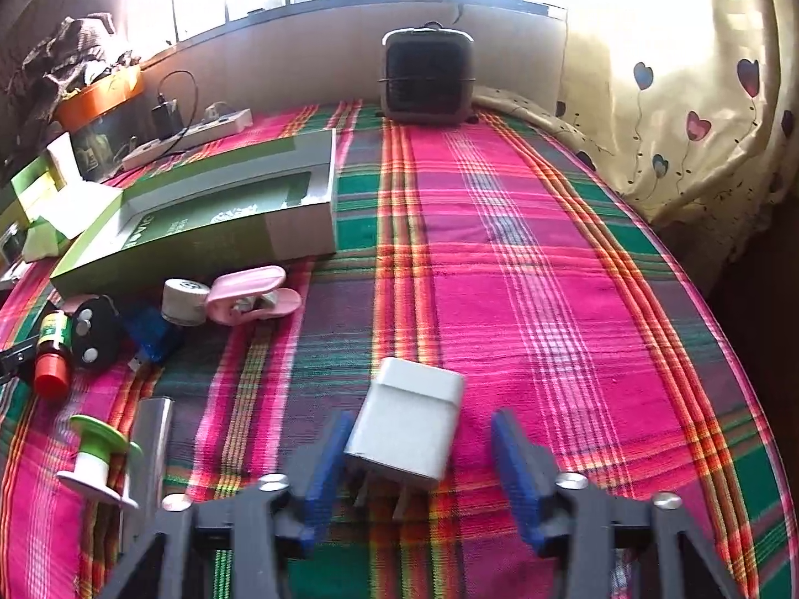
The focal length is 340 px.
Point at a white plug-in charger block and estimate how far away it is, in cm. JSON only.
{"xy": [403, 432], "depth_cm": 10.3}
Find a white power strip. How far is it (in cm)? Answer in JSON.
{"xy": [231, 123], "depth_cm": 39.7}
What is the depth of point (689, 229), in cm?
43.6
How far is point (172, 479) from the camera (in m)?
0.105
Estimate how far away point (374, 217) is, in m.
0.221
